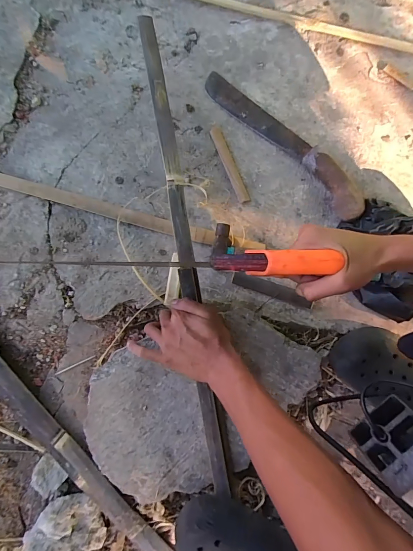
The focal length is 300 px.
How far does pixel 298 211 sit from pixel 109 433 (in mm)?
486

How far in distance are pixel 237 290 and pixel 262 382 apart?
0.16 m

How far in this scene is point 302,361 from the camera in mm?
489

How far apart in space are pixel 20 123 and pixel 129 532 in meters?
0.74

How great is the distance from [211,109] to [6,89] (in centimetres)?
41.2

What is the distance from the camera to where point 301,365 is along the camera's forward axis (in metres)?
0.49

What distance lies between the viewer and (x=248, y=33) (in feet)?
2.12

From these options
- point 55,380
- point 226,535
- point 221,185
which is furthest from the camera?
point 221,185

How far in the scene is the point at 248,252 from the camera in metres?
0.35

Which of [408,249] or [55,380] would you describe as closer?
[408,249]

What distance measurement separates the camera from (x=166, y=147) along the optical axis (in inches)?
19.29

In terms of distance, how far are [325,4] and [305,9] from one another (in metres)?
0.04

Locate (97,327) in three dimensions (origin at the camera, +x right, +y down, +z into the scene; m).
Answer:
(-0.191, 0.090, 0.527)

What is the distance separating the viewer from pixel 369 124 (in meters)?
0.61

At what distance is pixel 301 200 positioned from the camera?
0.57 m

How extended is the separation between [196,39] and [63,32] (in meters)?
0.28

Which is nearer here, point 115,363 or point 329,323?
point 115,363

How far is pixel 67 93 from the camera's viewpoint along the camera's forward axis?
612 mm

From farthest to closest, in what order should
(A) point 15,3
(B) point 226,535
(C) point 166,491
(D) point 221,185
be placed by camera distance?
(A) point 15,3
(D) point 221,185
(C) point 166,491
(B) point 226,535

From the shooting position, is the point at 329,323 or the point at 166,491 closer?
the point at 166,491

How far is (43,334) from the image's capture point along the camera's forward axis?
0.52 meters

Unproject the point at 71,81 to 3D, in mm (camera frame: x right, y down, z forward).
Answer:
(-278, -398, 620)

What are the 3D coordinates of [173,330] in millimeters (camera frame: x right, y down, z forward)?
(-47, 78, 431)
